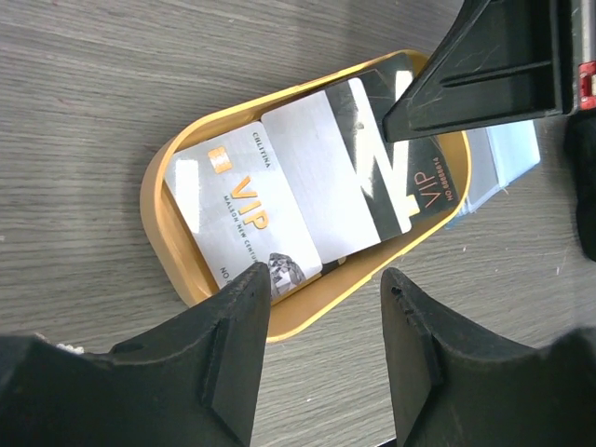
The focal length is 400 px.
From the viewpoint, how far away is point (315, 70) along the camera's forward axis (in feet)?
0.783

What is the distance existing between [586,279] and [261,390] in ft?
1.327

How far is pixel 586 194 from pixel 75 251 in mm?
451

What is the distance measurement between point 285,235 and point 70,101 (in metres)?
0.111

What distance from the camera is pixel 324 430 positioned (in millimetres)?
243

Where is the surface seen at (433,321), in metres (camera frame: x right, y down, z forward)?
(0.030, 0.022, 0.087)

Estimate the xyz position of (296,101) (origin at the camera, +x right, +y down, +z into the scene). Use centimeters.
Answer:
(0.0, -6.2, 20.6)

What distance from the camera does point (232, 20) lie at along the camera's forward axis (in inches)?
8.36

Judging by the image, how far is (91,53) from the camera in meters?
0.180

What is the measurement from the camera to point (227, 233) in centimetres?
19.5

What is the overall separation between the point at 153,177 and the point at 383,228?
0.386 ft

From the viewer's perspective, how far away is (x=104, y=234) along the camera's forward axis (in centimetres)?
18.3

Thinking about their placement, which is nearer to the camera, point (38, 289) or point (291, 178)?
point (38, 289)

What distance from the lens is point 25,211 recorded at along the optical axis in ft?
0.553

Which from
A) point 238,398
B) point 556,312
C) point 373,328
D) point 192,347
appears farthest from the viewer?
point 556,312

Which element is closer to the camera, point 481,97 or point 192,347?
point 192,347

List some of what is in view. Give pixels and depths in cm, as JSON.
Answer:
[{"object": "white VIP card", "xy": [243, 209], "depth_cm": 19.9}, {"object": "black card", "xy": [427, 177], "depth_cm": 22.2}]

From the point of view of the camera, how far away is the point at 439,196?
22.5cm
